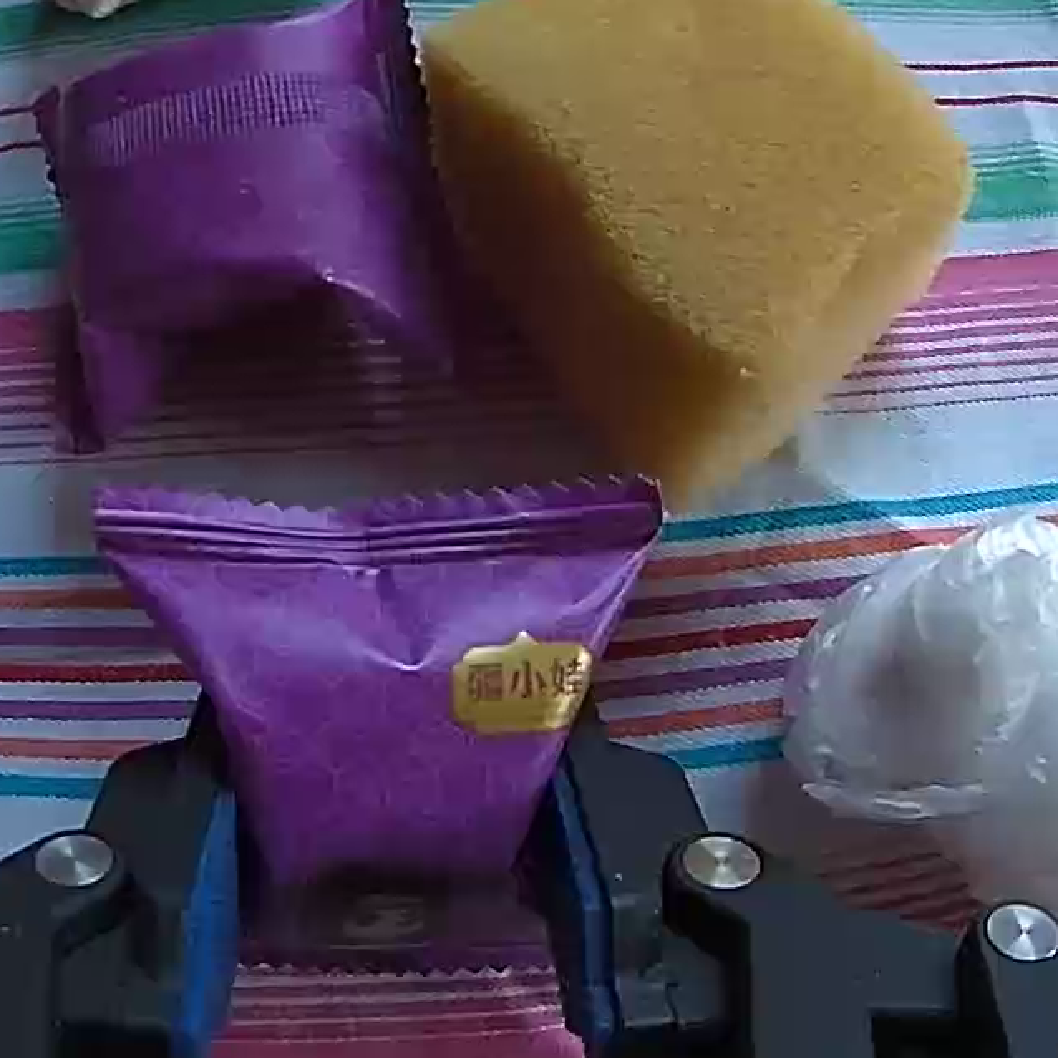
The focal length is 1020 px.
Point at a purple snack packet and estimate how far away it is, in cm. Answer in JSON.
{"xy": [392, 664], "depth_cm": 9.2}
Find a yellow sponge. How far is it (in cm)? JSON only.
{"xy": [695, 178], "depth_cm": 11.1}
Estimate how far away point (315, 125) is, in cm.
12.1
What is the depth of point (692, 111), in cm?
11.4
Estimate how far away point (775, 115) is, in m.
0.114
